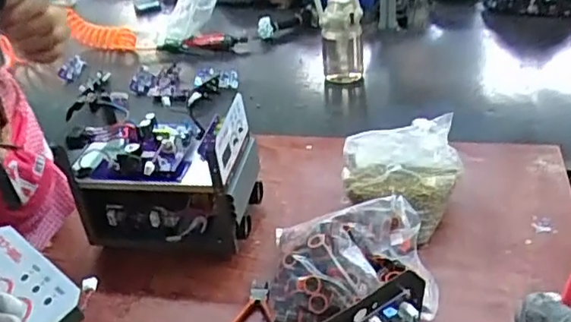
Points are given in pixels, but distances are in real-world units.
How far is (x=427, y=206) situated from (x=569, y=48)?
1151 millimetres

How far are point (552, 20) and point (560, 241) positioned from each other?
3.705ft

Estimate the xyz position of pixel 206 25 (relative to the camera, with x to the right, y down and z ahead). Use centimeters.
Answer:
(-24.3, -41.9, 183.6)

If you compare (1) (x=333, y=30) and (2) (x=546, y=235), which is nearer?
(2) (x=546, y=235)

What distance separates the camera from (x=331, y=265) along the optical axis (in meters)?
0.72

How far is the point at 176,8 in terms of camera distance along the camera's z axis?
1816 millimetres

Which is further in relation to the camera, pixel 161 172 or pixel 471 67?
pixel 471 67

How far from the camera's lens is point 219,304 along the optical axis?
0.78 metres

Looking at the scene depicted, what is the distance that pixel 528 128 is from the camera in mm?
1347

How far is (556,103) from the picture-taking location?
4.661 feet

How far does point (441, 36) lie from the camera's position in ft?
5.77

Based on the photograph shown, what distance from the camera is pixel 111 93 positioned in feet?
4.57

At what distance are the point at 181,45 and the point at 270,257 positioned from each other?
89.4 cm

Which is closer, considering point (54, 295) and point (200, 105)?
point (54, 295)

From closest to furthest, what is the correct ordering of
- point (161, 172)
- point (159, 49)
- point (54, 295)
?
point (54, 295), point (161, 172), point (159, 49)

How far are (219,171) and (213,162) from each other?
1.4 centimetres

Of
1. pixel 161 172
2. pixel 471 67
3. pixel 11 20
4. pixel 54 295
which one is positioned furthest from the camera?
pixel 471 67

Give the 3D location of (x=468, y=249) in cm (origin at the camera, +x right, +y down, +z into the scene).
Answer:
(26.1, 12.6, 84.8)

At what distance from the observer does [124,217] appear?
2.803 feet

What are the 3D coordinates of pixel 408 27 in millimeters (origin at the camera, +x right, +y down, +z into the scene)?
(411, -447, 1992)

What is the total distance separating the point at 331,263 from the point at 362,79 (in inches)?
37.49

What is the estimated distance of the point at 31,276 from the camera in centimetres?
46.6

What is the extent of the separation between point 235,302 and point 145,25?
136.2 cm
